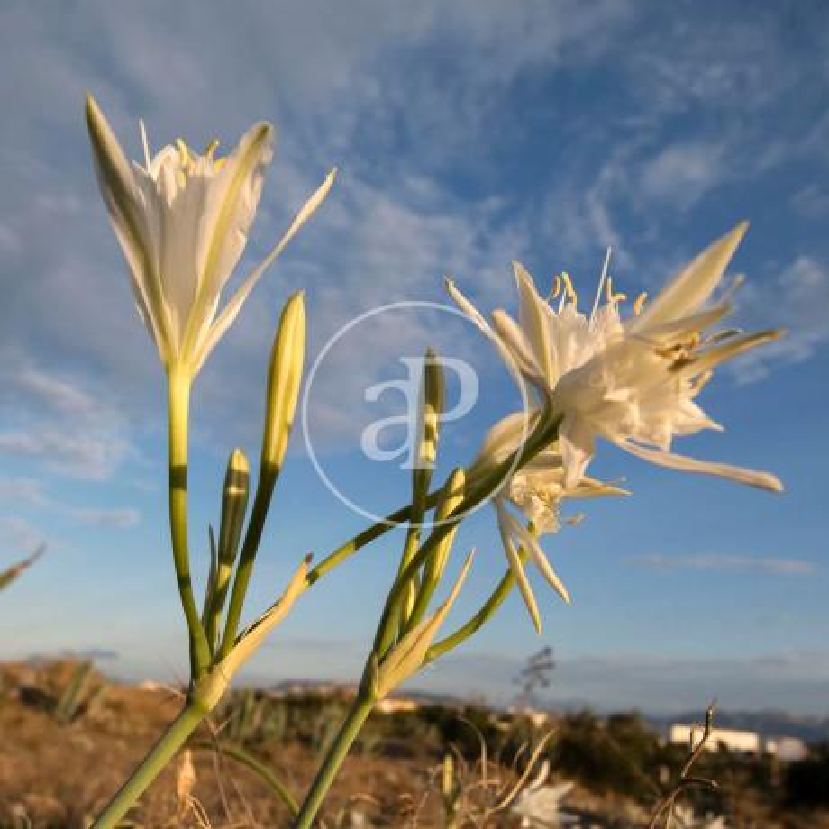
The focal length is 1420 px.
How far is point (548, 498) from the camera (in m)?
0.423
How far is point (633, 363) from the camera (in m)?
0.383
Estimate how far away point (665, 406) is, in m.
0.390
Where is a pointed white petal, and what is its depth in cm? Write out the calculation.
Position in the image: (128, 224)
Edge pixels: (91, 96), (166, 361)
Apparent size = √((166 − 91)² + (361 − 96)²) = 275 px
Real size ≈ 7.4 cm
Depth = focal length × real size / apparent size = 1420 × 7.4 / 275 = 38.2 cm
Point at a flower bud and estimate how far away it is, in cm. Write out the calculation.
Position in the image: (283, 384)
Edge pixels: (271, 473), (298, 292)
Apparent size = √((298 − 271)² + (473 − 292)²) = 183 px
Real size ≈ 4.9 cm
Depth = focal length × real size / apparent size = 1420 × 4.9 / 183 = 38.0 cm
